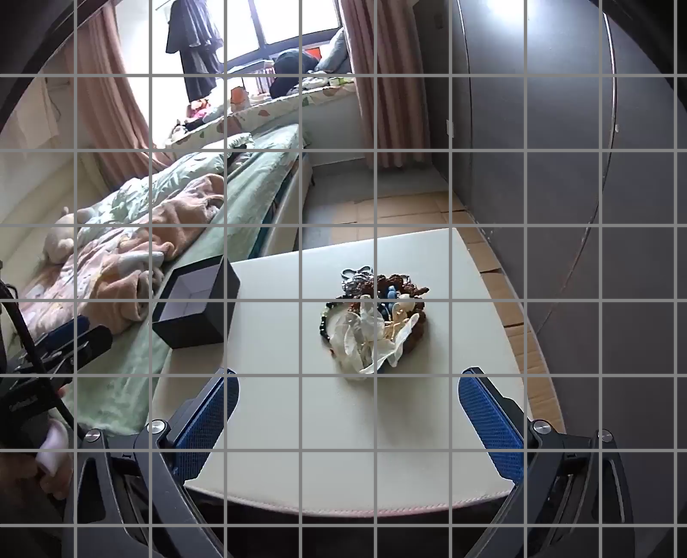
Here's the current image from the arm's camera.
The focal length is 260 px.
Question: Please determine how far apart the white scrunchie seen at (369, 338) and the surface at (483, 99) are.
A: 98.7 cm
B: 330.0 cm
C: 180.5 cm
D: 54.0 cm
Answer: A

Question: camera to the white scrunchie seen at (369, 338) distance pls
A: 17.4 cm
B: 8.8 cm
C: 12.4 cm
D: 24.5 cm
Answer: D

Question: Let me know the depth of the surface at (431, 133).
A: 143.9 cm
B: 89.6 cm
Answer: A

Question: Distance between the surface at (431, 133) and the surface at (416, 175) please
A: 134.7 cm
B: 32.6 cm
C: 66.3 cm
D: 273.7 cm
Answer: B

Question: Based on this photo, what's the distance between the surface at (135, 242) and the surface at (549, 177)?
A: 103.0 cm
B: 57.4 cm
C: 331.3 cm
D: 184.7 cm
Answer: A

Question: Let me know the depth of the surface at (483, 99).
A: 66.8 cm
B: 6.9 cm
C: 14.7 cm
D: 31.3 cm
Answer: A

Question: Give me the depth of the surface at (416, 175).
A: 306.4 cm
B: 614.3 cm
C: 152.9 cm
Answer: C

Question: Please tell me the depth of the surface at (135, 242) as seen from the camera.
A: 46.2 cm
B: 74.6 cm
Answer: A

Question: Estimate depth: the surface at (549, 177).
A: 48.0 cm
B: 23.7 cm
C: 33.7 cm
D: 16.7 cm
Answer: A

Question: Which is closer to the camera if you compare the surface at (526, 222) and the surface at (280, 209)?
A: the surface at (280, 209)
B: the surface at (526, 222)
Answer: B

